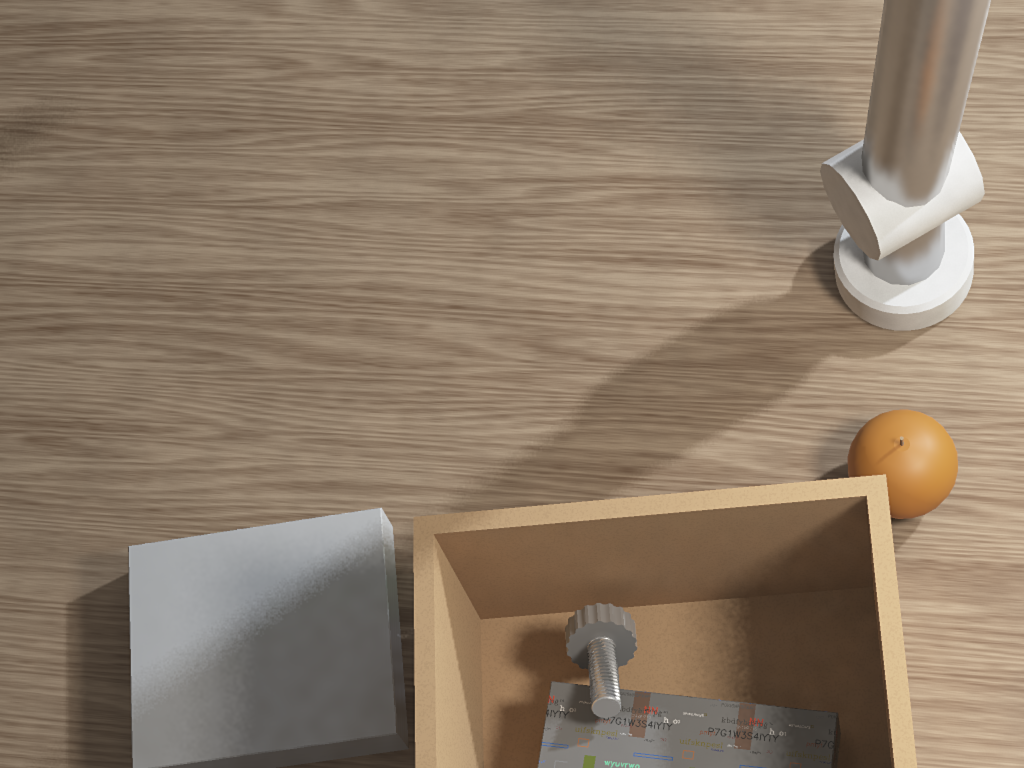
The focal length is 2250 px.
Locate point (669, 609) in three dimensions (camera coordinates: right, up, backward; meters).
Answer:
(0.109, -0.157, -1.561)

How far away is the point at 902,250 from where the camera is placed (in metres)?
1.554

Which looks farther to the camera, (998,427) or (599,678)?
(998,427)

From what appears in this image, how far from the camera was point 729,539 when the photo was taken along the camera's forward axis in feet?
4.775

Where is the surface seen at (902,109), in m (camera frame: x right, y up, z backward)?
(0.234, 0.165, -1.350)

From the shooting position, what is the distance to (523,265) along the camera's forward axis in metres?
1.699

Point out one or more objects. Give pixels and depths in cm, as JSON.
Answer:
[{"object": "bolt", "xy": [602, 651], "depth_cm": 149.4}]

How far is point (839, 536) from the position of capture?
4.777 ft

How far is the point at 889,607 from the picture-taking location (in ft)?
4.468

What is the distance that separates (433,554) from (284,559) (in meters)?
0.196

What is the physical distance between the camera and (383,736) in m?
1.522

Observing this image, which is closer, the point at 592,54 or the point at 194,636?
the point at 194,636

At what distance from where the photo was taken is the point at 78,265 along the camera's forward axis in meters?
1.767

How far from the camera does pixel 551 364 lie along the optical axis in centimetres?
166.0

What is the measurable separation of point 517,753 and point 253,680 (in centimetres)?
18.9

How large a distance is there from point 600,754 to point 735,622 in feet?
0.475

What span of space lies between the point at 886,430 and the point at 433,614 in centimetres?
34.2
